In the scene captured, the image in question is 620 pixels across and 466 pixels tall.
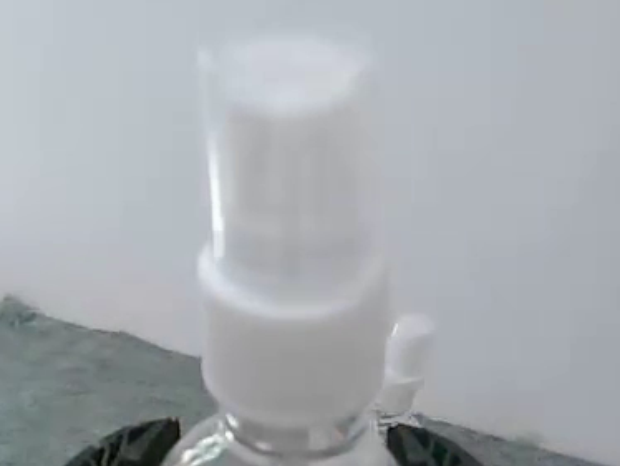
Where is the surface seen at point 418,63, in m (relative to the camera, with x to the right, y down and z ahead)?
(0.065, -0.102, 0.461)

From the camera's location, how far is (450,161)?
0.471 m

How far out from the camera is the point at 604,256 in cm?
45.6

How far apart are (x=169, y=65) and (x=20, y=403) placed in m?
0.250

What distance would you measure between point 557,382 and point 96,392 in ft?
1.025

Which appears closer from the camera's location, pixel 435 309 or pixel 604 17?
pixel 604 17

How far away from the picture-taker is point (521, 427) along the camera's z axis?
505 mm

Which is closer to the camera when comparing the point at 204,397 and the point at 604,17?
the point at 604,17

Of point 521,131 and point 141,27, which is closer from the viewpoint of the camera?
point 521,131

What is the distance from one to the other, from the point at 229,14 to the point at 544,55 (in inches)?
7.76

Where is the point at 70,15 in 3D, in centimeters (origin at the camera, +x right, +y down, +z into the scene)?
(-16.7, -15.1, 53.1)

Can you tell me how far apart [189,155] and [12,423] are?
0.215 metres

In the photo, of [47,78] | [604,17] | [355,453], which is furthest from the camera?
[47,78]

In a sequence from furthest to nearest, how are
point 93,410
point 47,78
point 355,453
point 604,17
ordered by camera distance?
point 47,78 > point 93,410 > point 604,17 > point 355,453

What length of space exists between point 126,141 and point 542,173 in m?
0.289

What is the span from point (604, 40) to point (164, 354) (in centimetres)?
37.2

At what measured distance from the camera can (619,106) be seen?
1.414ft

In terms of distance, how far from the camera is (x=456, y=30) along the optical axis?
448 millimetres

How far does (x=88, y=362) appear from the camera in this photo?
1.815 feet

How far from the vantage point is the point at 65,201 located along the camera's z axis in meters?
0.580

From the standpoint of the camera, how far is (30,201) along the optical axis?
1.941 ft

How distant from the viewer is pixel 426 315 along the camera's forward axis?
50.6cm

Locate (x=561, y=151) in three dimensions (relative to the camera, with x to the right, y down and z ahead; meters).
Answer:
(0.148, -0.047, 0.448)
